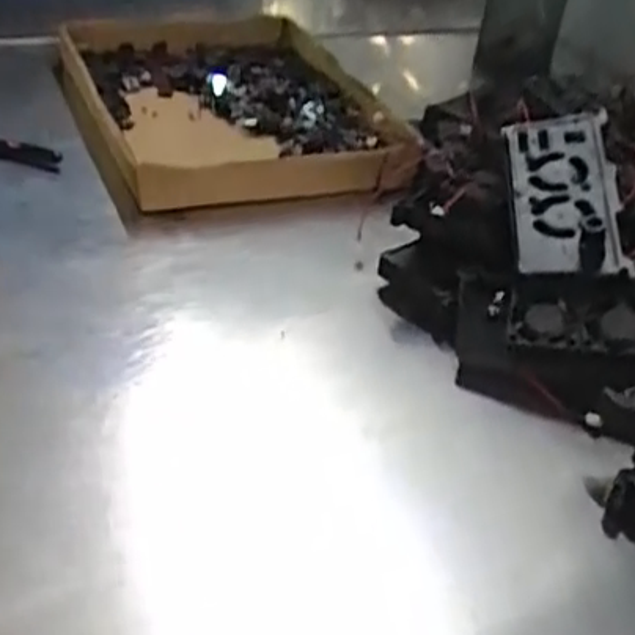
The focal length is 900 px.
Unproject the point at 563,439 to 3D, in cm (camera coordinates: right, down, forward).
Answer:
(13.7, 6.8, 50.3)

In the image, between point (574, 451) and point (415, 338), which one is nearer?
point (574, 451)

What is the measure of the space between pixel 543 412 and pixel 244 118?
0.427 meters

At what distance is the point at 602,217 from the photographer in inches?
21.16

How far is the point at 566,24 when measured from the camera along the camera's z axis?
0.937m

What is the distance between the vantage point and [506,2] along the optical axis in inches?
36.46

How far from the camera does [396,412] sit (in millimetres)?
516

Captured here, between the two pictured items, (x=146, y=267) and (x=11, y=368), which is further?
(x=146, y=267)

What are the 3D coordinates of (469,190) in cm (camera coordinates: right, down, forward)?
(9.9, -8.2, 59.7)

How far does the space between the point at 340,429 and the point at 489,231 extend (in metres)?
0.176

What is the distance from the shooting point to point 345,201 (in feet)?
2.290

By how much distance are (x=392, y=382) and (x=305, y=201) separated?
0.207 m

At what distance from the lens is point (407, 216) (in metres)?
0.589

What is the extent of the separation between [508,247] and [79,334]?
0.266 meters

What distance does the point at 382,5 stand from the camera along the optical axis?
1.196 m

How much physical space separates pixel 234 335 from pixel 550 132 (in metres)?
0.249

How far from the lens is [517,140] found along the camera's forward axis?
608 mm

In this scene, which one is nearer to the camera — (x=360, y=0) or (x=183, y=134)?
(x=183, y=134)

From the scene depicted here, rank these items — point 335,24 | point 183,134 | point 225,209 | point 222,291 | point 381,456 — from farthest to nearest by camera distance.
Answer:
point 335,24, point 183,134, point 225,209, point 222,291, point 381,456

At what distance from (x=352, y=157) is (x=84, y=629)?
418 millimetres

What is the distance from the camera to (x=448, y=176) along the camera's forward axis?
61.6cm

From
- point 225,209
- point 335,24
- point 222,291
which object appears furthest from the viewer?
point 335,24

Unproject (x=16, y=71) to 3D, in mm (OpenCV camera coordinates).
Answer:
(-285, -232, 855)
